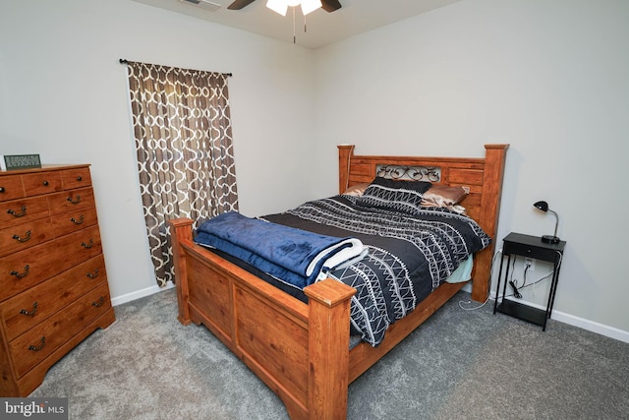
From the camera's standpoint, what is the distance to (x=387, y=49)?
11.0ft

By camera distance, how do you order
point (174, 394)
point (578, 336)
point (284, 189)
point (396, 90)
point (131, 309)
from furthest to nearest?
1. point (284, 189)
2. point (396, 90)
3. point (131, 309)
4. point (578, 336)
5. point (174, 394)

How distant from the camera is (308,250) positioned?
1606 millimetres

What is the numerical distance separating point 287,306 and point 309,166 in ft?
10.3

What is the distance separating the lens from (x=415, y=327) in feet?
7.00

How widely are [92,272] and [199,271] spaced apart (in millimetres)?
850

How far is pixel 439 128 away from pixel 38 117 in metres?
3.42

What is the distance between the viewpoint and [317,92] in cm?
420

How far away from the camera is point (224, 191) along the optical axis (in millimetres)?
3445

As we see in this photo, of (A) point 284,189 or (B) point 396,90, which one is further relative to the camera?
(A) point 284,189

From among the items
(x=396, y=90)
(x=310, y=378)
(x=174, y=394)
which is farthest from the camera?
(x=396, y=90)

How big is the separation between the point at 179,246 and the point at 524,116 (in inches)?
117

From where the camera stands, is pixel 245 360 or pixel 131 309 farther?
pixel 131 309

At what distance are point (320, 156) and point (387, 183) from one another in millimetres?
1371

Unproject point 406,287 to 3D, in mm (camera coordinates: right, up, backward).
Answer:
(535, -452, -1785)

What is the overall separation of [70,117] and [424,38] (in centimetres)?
324

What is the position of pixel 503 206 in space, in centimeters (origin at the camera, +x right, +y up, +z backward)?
(169, 4, -274)

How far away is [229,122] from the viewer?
3359 millimetres

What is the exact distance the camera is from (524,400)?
175 centimetres

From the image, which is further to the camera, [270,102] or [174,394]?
[270,102]

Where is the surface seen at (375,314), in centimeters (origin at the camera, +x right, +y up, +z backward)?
(31, -53, -155)

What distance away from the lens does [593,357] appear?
2.10 meters

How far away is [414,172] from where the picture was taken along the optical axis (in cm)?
336
